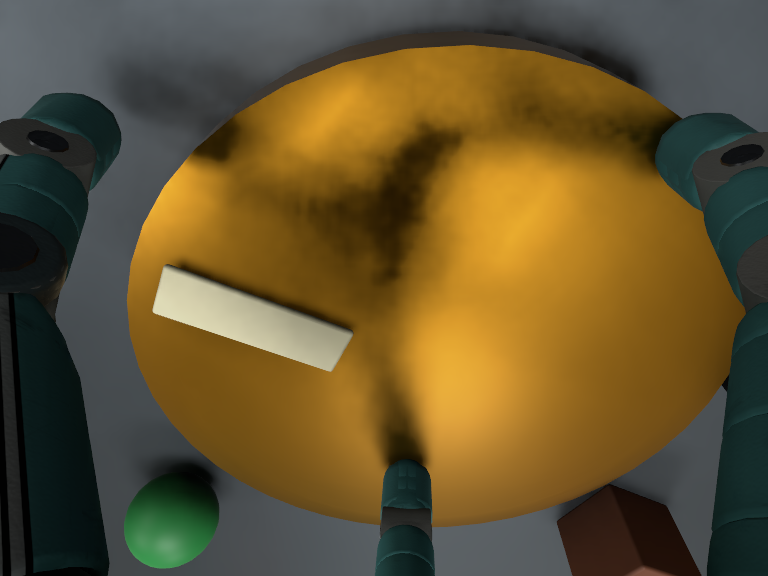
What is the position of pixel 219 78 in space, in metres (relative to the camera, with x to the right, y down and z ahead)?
(-0.055, -0.070, 0.163)

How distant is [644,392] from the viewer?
0.199 metres

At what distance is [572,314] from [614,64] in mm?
85

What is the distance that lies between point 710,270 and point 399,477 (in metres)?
0.144

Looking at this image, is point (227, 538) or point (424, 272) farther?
point (227, 538)

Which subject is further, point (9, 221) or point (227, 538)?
point (227, 538)

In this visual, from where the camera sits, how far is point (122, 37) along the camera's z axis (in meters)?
0.156

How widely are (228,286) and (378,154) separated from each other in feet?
0.223

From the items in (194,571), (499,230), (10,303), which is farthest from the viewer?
(194,571)

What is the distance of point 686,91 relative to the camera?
0.544 ft

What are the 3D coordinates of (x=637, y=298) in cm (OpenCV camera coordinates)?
(8.9, 0.4, 17.1)

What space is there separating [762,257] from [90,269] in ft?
0.746

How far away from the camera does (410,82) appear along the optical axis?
0.132 metres

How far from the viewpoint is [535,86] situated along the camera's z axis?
0.133 m

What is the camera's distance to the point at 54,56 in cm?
16.0

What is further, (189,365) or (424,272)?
(189,365)

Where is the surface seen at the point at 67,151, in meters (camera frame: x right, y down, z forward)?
(-0.073, -0.032, 0.113)

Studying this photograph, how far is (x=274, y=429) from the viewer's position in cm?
21.2

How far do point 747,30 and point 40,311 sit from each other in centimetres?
20.6

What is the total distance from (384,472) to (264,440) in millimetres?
58

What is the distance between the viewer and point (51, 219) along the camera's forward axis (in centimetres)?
9.6

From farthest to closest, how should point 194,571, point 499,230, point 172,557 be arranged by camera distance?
point 194,571 > point 172,557 > point 499,230

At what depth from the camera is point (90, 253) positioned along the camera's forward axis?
0.203 m
